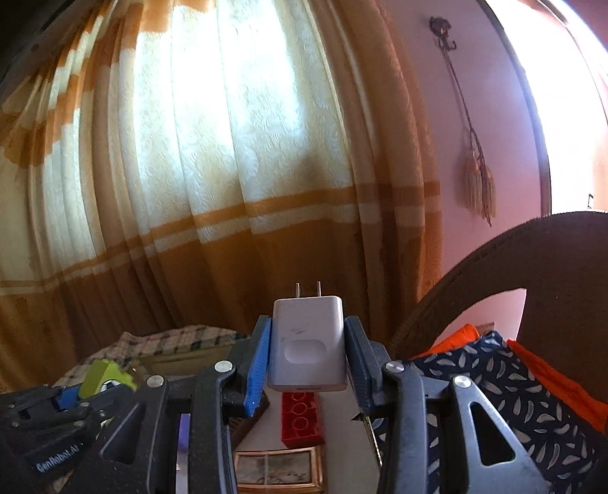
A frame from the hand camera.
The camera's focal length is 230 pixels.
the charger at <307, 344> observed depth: 0.10 metres
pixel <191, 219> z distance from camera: 0.54 metres
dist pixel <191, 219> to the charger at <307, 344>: 0.55 metres
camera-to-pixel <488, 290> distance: 0.32 metres
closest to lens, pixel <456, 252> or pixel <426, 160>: pixel <426, 160>
